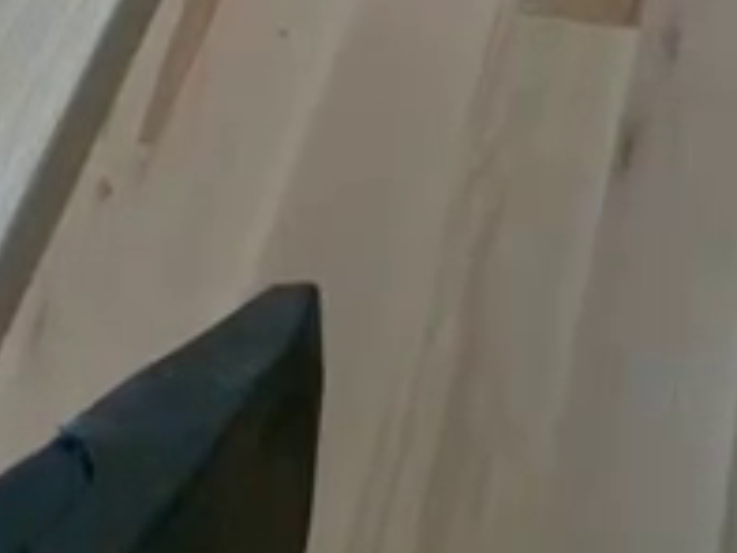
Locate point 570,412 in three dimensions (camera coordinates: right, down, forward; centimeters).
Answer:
(5.2, 3.4, 31.4)

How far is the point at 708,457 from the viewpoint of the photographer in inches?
11.94

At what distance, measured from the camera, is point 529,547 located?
302 millimetres

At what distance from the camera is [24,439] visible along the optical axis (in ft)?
1.106

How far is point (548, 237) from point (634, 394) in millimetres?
50

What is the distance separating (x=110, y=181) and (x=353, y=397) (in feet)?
0.338

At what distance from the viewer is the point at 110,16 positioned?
0.205 m

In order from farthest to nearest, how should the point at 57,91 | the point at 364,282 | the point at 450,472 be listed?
the point at 364,282 > the point at 450,472 > the point at 57,91

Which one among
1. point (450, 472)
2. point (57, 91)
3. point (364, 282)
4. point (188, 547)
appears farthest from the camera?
point (364, 282)

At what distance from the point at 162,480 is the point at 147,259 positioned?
287 mm

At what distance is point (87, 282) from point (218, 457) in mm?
288

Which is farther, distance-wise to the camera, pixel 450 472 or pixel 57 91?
pixel 450 472

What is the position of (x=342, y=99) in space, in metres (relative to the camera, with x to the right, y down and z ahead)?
(-0.008, -0.054, 0.366)

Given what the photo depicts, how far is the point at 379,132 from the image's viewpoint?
359mm

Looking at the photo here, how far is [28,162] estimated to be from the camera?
19.5 cm

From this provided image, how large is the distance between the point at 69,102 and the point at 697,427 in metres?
0.183

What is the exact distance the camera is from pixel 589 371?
1.043ft

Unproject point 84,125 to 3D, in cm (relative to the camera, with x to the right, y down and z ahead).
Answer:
(-4.6, -2.5, 20.2)

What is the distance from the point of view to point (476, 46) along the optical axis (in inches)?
14.41

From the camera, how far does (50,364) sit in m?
0.345

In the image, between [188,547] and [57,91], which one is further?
[57,91]
